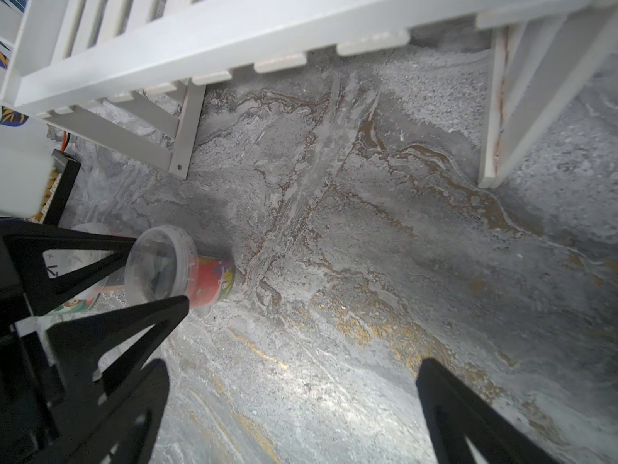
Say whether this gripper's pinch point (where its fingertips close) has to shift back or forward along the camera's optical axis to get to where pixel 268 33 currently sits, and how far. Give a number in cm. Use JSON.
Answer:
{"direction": "back", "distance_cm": 1.9}

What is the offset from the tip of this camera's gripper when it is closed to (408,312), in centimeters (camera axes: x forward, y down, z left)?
(8.4, 0.1, -7.1)

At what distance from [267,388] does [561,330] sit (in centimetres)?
19.4

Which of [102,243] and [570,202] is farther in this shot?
[102,243]

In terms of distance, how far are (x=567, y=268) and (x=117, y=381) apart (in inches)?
10.97

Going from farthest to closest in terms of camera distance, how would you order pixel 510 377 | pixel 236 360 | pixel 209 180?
pixel 209 180, pixel 236 360, pixel 510 377

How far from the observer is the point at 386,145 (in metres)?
0.203

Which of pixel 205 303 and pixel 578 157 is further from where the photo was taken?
pixel 205 303

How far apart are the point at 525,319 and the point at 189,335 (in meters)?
0.265

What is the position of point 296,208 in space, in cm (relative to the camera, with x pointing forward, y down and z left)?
(22.6, -1.9, 1.2)

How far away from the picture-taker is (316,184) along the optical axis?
8.74 inches

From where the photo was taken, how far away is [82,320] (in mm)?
142

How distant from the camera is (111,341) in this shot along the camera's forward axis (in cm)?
15.2

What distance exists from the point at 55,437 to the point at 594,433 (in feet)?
0.919

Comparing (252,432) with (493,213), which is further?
(252,432)

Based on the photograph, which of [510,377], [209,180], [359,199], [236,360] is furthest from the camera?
[209,180]

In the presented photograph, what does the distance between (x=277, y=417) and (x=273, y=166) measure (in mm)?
197

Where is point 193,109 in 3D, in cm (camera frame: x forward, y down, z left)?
(28.9, -13.1, 13.3)

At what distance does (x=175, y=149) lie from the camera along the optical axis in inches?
10.82

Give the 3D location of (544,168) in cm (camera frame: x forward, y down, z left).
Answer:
(16.3, -3.6, -14.1)

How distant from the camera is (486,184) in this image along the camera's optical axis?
16.5 centimetres

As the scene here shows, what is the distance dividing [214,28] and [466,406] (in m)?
0.134

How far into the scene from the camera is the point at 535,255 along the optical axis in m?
0.158

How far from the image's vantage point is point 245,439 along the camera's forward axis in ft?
0.697

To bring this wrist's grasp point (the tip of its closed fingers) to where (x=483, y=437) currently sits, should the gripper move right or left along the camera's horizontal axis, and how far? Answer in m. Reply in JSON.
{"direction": "right", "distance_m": 0.048}

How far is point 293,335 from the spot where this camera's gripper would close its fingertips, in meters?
0.117

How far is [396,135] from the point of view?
201mm
